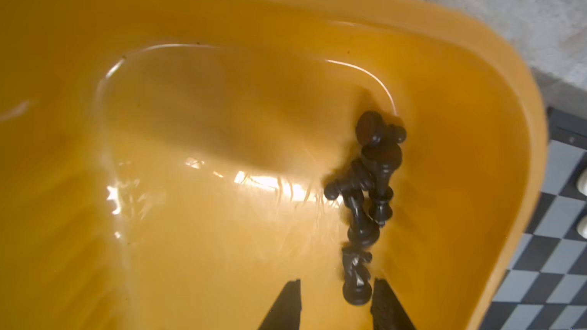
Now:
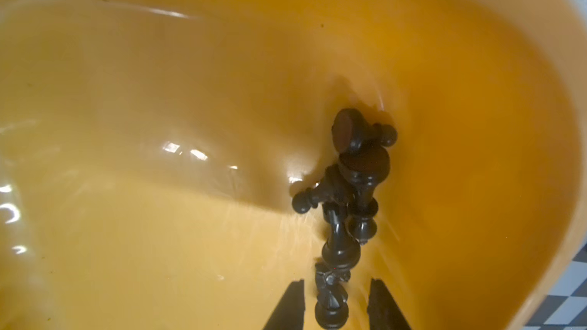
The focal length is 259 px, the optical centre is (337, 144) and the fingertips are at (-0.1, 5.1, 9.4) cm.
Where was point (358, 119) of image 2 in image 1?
[378, 118]
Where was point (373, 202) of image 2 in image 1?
[389, 190]
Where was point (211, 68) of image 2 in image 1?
[265, 87]
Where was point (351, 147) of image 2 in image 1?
[373, 141]
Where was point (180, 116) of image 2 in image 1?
[240, 125]
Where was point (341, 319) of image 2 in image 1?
[366, 296]
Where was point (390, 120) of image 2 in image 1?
[401, 122]
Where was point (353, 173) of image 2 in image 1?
[373, 162]
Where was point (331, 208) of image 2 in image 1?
[352, 194]
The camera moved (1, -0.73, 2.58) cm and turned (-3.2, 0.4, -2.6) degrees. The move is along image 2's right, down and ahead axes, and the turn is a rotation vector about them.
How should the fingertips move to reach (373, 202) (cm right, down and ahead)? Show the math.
Match in image 1: (389, 190)
Lens distortion: small
Corrected for the turn = (389, 190) rotated by (3.2, -0.4, 2.6) degrees = (385, 177)
Disparity in y = 177 - 202 = -25 px
Pixels from centre = 177 - 144 = 33 px
Depth = (focal length * move down - pixels from centre * move ahead) / disparity = (259 * (-0.73) - 33 * 2.58) / (-25) = (-189.07 - 85.14) / (-25) = -274.21 / (-25) = 11.0 cm
Right of the camera ~ 1.6 cm
Down from the camera ~ 2.3 cm
From the fingertips = (right, down, depth) - fingertips = (1.6, 2.3, 11.0) - (-0.1, 5.1, 9.4) = (1.7, -2.8, 1.6) cm
Is that point where the fingertips would close? no
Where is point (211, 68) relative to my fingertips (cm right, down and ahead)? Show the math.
Match in image 1: (265, 87)
Lens distortion: small
Corrected for the turn = (265, 87) rotated by (3.2, -0.4, 2.6) degrees = (265, 68)
Disparity in x = 265 - 211 = 54 px
Pixels from centre = 265 - 337 = -72 px
Depth = (focal length * move right - pixels from centre * move ahead) / disparity = (259 * 1 - (-72) * 2.58) / 54 = (259 - (-185.76)) / 54 = 444.76 / 54 = 8.2 cm
Right of the camera = (x - centre x) * depth / focal length = (211 - 337) * 8.2 / 259 = -4.0 cm
Down from the camera = (y - centre y) * depth / focal length = (68 - 144) * 8.2 / 259 = -2.4 cm
From the fingertips = (right, down, depth) - fingertips = (-4.0, -2.4, 8.2) - (-0.1, 5.1, 9.4) = (-3.9, -7.5, -1.2) cm
Is that point where the fingertips would close? no
